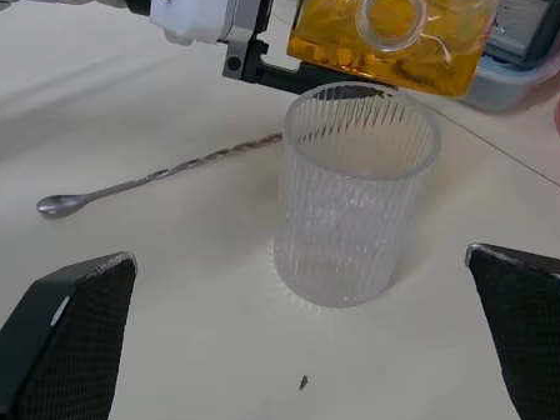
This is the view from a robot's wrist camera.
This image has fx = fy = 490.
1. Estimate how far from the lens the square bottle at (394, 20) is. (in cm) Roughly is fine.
around 22 cm
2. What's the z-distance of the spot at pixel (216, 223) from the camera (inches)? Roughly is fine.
around 12 in
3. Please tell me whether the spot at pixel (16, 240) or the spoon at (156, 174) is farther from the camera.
the spoon at (156, 174)
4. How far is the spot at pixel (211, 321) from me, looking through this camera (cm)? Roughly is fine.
around 25 cm
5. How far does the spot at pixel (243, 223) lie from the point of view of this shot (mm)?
around 295 mm
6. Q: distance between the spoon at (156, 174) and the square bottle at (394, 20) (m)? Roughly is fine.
around 0.17 m
